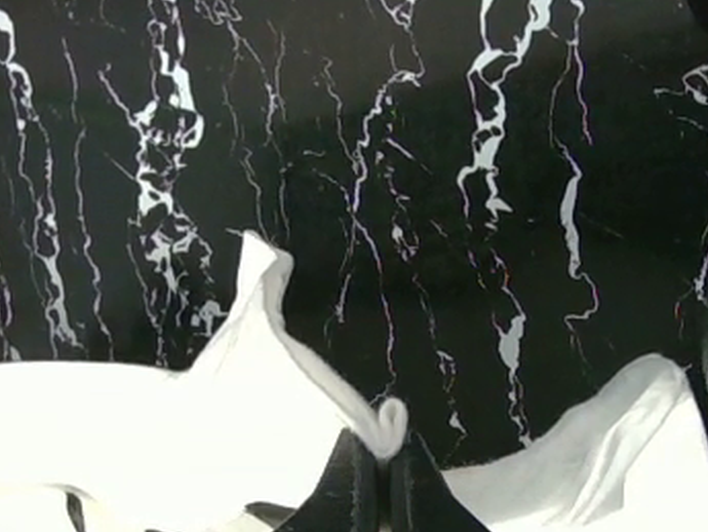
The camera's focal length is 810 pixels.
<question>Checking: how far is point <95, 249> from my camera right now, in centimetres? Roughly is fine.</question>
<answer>54 cm or so.</answer>
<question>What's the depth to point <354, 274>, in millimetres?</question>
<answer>It's about 448 mm away.</answer>
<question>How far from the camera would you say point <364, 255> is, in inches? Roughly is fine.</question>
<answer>17 in from the camera.</answer>
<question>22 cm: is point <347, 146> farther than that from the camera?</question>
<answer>yep</answer>
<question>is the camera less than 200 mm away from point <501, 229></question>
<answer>nope</answer>
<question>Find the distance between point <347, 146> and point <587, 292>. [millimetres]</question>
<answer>Around 152 mm.</answer>
